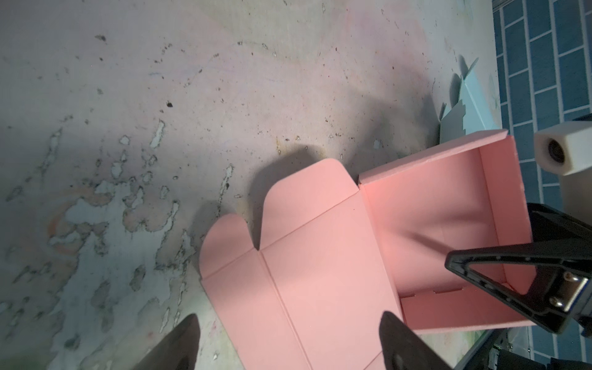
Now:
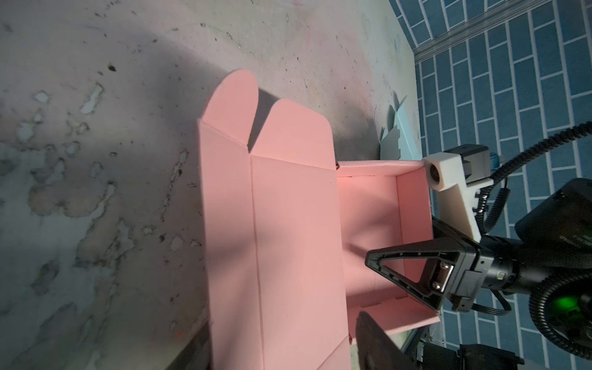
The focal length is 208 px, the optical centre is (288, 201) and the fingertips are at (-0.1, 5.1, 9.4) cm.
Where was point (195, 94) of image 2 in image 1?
[236, 112]
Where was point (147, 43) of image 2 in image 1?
[194, 74]
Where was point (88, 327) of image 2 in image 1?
[167, 316]
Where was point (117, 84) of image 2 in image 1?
[174, 117]
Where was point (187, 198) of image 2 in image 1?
[234, 208]
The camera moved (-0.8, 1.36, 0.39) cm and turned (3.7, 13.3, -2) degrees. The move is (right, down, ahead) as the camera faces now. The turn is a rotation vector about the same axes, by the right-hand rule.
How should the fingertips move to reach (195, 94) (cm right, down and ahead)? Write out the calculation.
In image 1: (236, 112)
Lens distortion: small
With the camera's turn undone = (236, 112) rotated by (-3.7, -13.3, 2) degrees = (186, 118)
Disparity in y = 118 - 94 = 24 px
Pixels from centre = 118 - 201 = -83 px
Depth = (focal length * move down - pixels from centre * move ahead) / disparity = (208 * 1.36 - (-83) * 0.39) / 24 = (282.88 - (-32.37)) / 24 = 315.25 / 24 = 13.1 cm
Right of the camera: about -5.9 cm
Down from the camera: about -6.3 cm
Offset = (right, down, depth) - fingertips = (-5.9, -6.3, 13.1) - (-0.1, 5.1, 9.4) = (-5.8, -11.4, 3.7) cm
Between the fingers? no
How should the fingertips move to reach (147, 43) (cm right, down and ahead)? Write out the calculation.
In image 1: (194, 74)
Lens distortion: small
With the camera's turn undone = (194, 74) rotated by (-3.7, -13.3, 2) degrees = (138, 71)
Disparity in y = 71 - 43 = 28 px
Pixels from centre = 71 - 201 = -130 px
Depth = (focal length * move down - pixels from centre * move ahead) / disparity = (208 * 1.36 - (-130) * 0.39) / 28 = (282.88 - (-50.7)) / 28 = 333.58 / 28 = 11.9 cm
Right of the camera: about -8.0 cm
Down from the camera: about -8.5 cm
Offset = (right, down, depth) - fingertips = (-8.0, -8.5, 11.9) - (-0.1, 5.1, 9.4) = (-7.9, -13.6, 2.5) cm
Between the fingers? no
